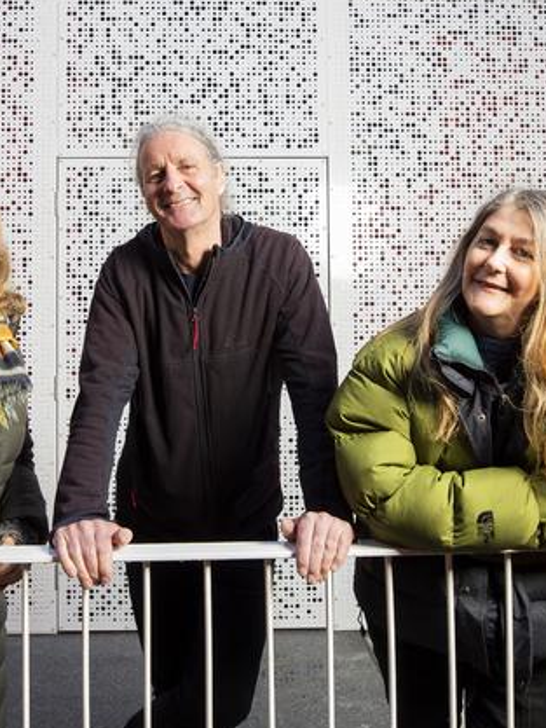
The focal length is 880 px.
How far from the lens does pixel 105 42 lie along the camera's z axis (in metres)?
3.81

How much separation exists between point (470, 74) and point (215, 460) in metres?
2.72

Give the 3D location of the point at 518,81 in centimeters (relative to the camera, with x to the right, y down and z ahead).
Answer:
(111, -128, 402)

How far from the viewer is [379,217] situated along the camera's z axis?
3.98 metres

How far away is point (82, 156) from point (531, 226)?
8.70 feet

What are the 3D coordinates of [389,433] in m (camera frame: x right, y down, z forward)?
(0.21, 0.12, 1.63)

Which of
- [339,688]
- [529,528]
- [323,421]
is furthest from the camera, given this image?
[339,688]

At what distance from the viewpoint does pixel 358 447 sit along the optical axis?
1.62 metres

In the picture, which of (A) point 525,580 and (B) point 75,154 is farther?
(B) point 75,154

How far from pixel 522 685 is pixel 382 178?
2.68m

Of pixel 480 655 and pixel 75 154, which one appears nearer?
pixel 480 655

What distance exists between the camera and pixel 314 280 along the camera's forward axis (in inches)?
79.1

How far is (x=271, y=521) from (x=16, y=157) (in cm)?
245

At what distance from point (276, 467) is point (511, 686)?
692 mm

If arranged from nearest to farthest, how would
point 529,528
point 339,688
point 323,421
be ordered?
point 529,528 → point 323,421 → point 339,688

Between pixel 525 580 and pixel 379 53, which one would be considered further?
pixel 379 53

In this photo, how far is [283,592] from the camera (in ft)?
12.9

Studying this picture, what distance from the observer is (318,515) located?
1.67 m

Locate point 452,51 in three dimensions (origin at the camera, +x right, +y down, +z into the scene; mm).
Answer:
(805, -1408, 3979)

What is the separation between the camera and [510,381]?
164cm

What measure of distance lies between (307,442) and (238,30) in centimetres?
257

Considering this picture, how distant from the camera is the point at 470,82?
13.1 feet

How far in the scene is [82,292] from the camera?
12.6 ft
